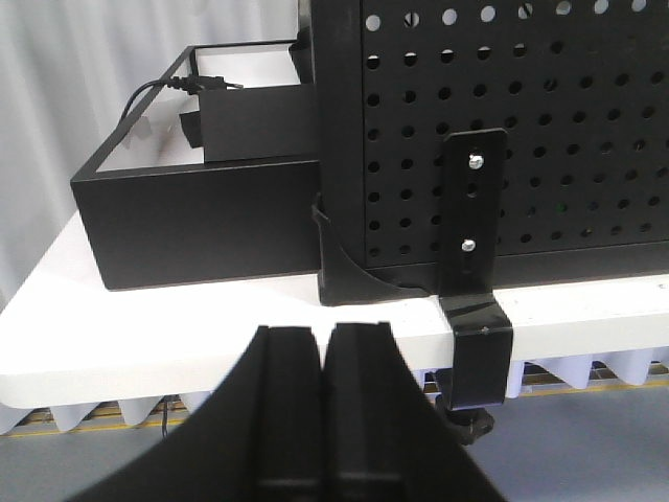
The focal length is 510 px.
I need to know which is nearer the camera, the black box at [200, 209] or the spot at [329, 466]. Reply in plain English.
Answer: The spot at [329, 466] is closest.
The black clamp bracket at [473, 263] or the spot at [329, 355], which one's closer? Reply in plain English.
Answer: the spot at [329, 355]
Hey, which is nearer the camera, the spot at [647, 186] or the spot at [467, 468]? Reply in plain English.
Answer: Looks like the spot at [467, 468].
What distance is the spot at [497, 221] from the camera at? Reply in plain English.
Answer: Roughly 262 millimetres from the viewpoint.
What's the camera's distance to the spot at [151, 421]? Reply in plain English.
Answer: 1293 millimetres from the camera.
How far away from the viewer does the spot at [441, 301] sit? Reply in plain English.
Answer: About 280 millimetres from the camera.
Next, the distance between the spot at [329, 355] and the spot at [647, 186]. Reply in plain English.
Answer: Looks like 235 millimetres.
Measure how far the black clamp bracket at [473, 263] and the spot at [467, 468] are from each other. Reply in plain English.
Answer: Around 214 millimetres.
